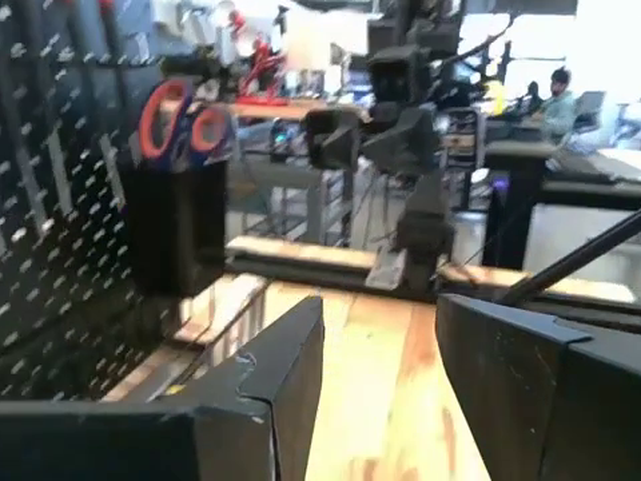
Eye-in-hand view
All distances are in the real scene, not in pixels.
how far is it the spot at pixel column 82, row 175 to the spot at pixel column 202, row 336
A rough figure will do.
267 mm
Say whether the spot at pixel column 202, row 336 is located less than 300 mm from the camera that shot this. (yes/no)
no
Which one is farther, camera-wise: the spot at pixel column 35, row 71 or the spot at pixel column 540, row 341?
the spot at pixel column 35, row 71
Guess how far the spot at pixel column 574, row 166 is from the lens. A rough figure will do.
1091 mm
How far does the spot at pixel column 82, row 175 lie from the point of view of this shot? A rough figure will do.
389 mm
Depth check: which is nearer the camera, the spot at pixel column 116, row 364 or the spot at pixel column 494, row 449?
the spot at pixel column 494, row 449
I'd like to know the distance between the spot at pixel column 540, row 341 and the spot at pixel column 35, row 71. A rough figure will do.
394 mm
